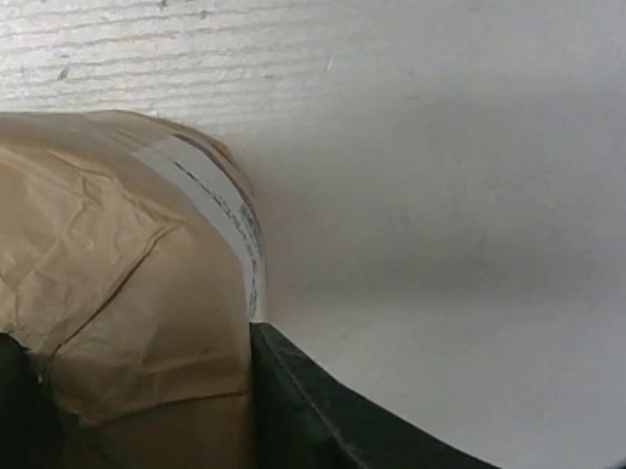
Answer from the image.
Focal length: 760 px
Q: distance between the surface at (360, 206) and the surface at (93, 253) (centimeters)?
About 12.6 centimeters, straight-line.
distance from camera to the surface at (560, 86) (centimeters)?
Close to 22.3 centimeters.
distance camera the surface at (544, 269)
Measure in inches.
Somewhere near 9.1 inches.
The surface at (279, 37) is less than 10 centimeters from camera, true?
no
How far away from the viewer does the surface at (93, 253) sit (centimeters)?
The depth is 11.1 centimeters.
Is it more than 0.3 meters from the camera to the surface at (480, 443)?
no
